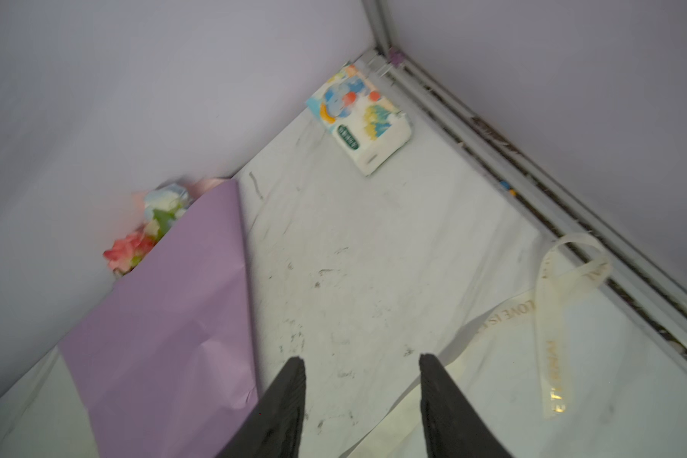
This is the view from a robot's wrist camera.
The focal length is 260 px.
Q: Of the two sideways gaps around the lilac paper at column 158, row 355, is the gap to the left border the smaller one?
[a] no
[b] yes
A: [b]
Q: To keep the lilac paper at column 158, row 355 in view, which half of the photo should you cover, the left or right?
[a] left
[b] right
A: [b]
